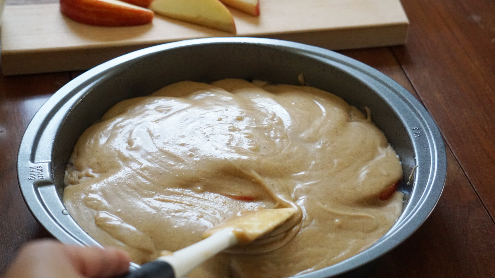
Question: Looking at this photo, is the spot at pixel (175, 145) or the silicone spatula farther from where the picture was taken?
Answer: spot at pixel (175, 145)

Question: Looking at this photo, is the spot at pixel (236, 127) or the spatula head farther from where the picture was taken?
Answer: spot at pixel (236, 127)

Question: Looking at this photo, is the white spatula handle at (199, 253) or the spot at pixel (156, 224) farther from where the picture was taken?
Answer: spot at pixel (156, 224)

Question: From where this photo was taken, how far away is the spot at pixel (49, 221)? I need it in cm.
Answer: 38.8

